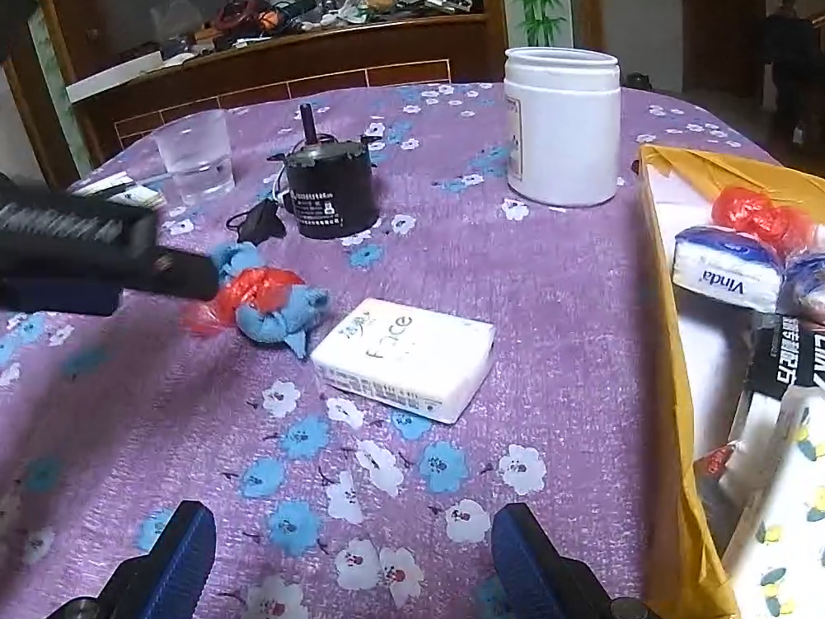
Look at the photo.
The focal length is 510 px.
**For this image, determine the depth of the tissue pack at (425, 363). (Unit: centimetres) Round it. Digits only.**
19

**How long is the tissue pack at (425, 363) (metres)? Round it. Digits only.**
0.07

